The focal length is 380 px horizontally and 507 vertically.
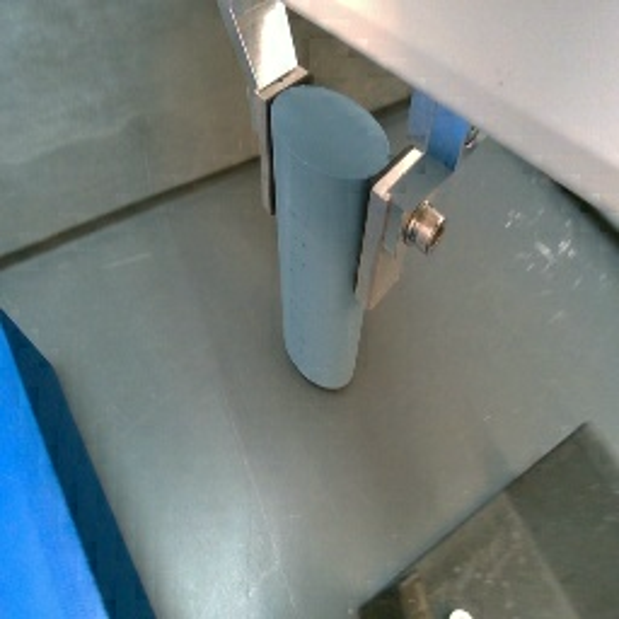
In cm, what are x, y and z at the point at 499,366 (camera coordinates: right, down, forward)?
(10.7, 2.2, 20.4)

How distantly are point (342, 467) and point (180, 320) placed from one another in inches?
4.23

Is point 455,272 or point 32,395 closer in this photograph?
point 32,395

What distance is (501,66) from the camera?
6.2 cm

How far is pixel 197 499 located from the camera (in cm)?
17.3

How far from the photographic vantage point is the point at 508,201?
25.7 centimetres

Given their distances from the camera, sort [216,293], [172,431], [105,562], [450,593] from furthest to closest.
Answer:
[216,293] → [172,431] → [450,593] → [105,562]

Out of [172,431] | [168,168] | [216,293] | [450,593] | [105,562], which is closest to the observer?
[105,562]

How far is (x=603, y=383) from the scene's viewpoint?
20.0 centimetres

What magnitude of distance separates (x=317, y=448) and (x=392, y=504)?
0.129 feet

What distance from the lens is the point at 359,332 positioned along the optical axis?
6.67 inches

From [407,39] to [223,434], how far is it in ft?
0.50

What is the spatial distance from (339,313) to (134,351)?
0.12 m

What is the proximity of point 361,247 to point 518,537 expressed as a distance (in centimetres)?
11.9

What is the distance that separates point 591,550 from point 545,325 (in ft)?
0.32

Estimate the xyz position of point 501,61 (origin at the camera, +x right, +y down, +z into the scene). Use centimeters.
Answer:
(3.3, -3.1, 6.1)

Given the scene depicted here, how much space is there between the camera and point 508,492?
6.60 inches

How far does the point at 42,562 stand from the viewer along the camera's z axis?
0.382ft

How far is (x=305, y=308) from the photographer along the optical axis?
151 millimetres

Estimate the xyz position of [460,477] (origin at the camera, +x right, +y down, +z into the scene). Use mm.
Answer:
(75, 59, 178)

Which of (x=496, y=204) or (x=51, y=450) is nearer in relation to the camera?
(x=51, y=450)

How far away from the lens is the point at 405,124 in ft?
0.95
